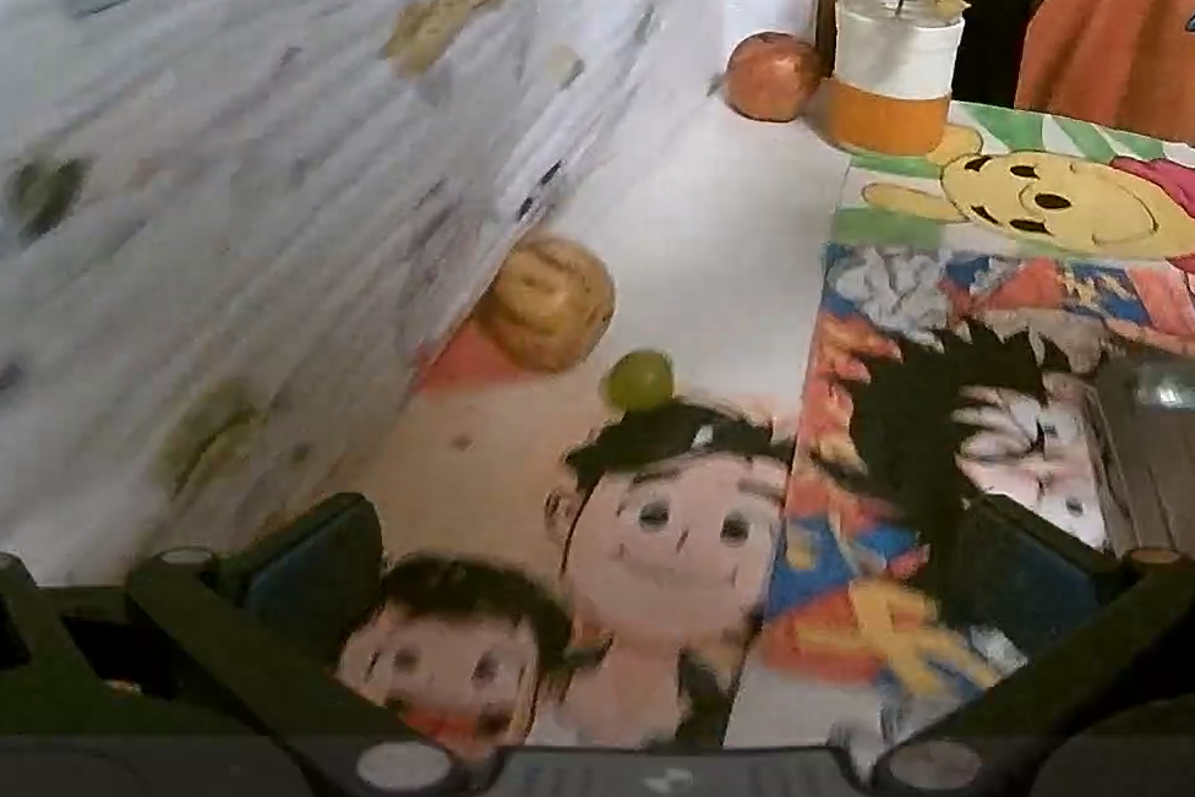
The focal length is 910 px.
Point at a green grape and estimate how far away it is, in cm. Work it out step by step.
Location: (640, 380)
Endpoints: (601, 388), (675, 373)
Apparent span = √((675 − 601)² + (388 − 373)²) = 76 px
Actual span ≈ 2.8 cm
Distance from the camera = focal length × actual span ÷ apparent span = 910 × 2.8 ÷ 76 = 33.5 cm
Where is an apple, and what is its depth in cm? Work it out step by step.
Location: (773, 77)
Endpoints: (728, 63), (816, 92)
Apparent span = √((816 − 728)² + (92 − 63)²) = 93 px
Actual span ≈ 6.1 cm
Distance from the camera = focal length × actual span ÷ apparent span = 910 × 6.1 ÷ 93 = 59.7 cm
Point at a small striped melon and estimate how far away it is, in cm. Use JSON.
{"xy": [546, 304], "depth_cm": 33.6}
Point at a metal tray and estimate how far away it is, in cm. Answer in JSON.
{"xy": [1183, 487], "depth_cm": 30.0}
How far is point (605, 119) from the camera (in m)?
0.390
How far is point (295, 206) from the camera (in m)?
0.200
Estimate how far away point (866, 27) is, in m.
0.518
